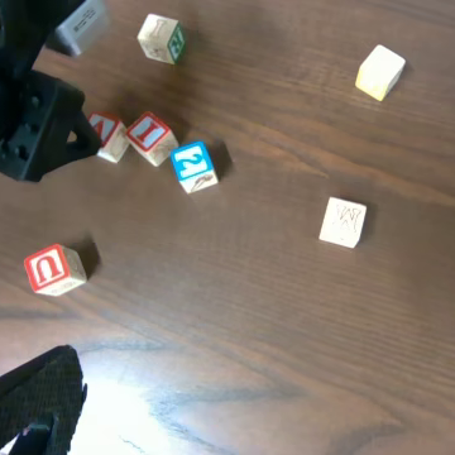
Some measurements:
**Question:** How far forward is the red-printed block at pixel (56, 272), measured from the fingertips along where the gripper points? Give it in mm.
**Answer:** 202 millimetres

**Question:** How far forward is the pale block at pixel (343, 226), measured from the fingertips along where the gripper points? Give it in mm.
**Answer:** 223 millimetres

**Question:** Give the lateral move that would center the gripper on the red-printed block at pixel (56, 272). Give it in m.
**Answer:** 0.173 metres left

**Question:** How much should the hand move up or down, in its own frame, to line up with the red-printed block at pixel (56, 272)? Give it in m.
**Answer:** 0.095 metres down

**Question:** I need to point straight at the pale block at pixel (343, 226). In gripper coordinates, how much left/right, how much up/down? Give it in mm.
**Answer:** 52 millimetres right / 64 millimetres down

